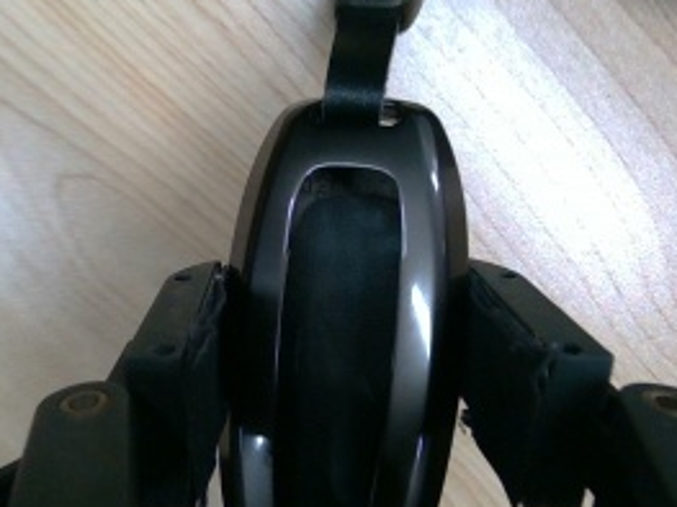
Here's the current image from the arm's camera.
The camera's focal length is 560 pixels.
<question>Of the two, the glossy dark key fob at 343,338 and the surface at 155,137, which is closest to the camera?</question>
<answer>the glossy dark key fob at 343,338</answer>
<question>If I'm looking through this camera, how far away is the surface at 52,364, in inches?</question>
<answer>6.0 inches</answer>
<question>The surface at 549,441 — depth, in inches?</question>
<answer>2.8 inches</answer>
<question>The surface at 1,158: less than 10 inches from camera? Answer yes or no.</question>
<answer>yes</answer>
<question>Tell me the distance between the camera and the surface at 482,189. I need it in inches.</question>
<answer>6.0 inches</answer>
